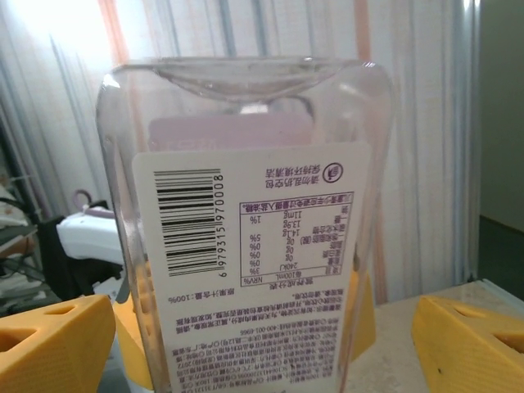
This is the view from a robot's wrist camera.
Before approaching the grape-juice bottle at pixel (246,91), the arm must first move 0.1 inches left and 2.4 inches up.
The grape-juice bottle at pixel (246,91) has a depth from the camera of 2.7 inches.
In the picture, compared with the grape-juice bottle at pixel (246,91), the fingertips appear lower.
